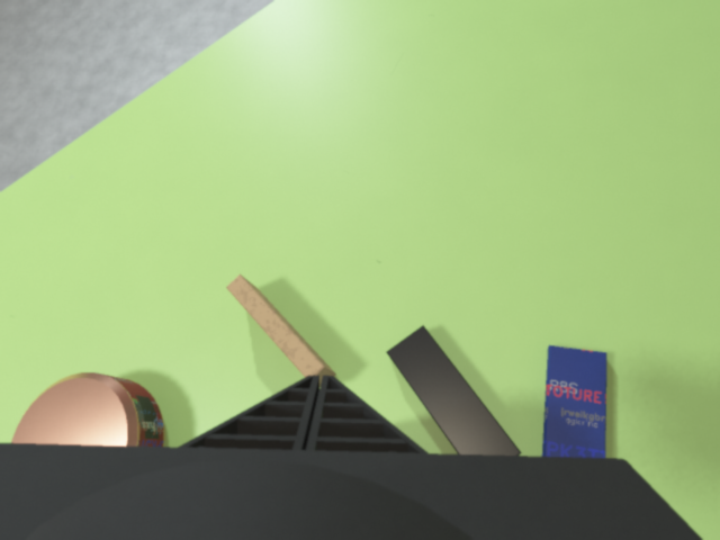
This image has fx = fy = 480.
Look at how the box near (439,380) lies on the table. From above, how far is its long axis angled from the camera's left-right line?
56°.

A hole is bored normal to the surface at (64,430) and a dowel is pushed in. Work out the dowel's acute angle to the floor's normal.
0°.

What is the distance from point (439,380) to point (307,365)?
0.07 metres.

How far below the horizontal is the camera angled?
66°.

